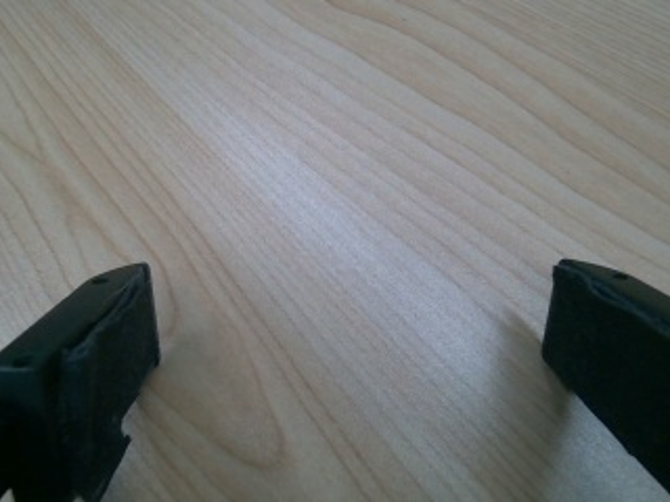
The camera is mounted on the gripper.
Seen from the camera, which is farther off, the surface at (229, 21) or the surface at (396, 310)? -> the surface at (229, 21)
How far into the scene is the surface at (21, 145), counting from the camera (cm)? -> approximately 12.3 centimeters
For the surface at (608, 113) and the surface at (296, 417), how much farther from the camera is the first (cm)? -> approximately 4.5 centimeters
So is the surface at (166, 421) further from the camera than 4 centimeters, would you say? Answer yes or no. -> yes
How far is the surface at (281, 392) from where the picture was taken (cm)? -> approximately 9.5 centimeters
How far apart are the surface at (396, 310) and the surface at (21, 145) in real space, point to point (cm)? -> approximately 11.3 centimeters
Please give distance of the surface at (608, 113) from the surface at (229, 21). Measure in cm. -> approximately 12.3 centimeters
